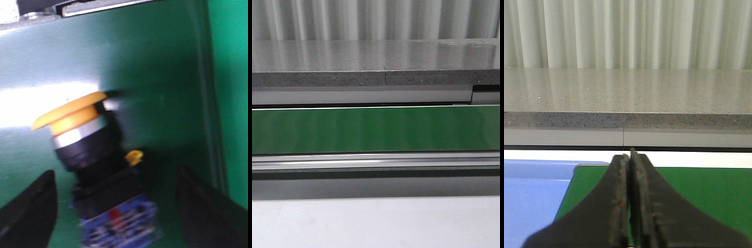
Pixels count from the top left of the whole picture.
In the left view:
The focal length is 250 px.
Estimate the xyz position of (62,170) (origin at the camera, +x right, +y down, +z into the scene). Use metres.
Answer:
(-0.038, 0.028, 0.155)

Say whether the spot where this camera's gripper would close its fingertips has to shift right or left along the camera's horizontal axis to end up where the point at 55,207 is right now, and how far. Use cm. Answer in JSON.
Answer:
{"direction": "left", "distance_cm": 2.8}

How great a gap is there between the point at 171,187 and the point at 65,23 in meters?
0.115

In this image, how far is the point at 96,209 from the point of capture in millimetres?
126

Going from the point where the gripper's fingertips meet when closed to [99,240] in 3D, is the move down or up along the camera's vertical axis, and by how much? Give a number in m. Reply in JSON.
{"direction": "down", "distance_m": 0.029}

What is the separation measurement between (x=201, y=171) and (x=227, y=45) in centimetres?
11.2

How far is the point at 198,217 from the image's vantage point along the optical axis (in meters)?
0.092

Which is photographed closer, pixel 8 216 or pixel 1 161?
pixel 8 216

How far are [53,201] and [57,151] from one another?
30 millimetres

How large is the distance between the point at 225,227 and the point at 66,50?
4.72 inches

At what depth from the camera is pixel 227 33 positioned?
207 millimetres

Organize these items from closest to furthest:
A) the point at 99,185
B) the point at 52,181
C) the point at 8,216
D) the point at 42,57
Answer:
the point at 8,216, the point at 52,181, the point at 99,185, the point at 42,57

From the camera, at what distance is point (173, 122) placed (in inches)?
5.91

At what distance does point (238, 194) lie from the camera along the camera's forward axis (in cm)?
21.8

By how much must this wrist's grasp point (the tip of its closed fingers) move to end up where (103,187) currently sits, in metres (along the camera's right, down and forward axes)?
(-0.009, 0.002, 0.010)

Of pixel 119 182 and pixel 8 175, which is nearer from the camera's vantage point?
pixel 119 182

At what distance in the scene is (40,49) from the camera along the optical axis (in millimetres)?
147

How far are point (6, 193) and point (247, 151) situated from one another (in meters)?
0.184

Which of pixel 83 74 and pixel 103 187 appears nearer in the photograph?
pixel 103 187

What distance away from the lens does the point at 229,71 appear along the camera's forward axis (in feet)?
0.685

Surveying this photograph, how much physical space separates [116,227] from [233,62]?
15.8 centimetres

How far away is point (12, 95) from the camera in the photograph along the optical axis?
0.492ft

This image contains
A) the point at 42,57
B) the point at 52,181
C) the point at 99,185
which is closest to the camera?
the point at 52,181

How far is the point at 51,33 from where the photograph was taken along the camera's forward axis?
0.146 m

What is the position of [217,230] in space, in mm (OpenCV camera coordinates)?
(27, 31, 77)

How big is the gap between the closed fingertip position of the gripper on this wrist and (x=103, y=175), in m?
0.017

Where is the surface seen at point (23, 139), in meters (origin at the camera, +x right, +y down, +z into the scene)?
(-0.061, 0.009, 0.153)
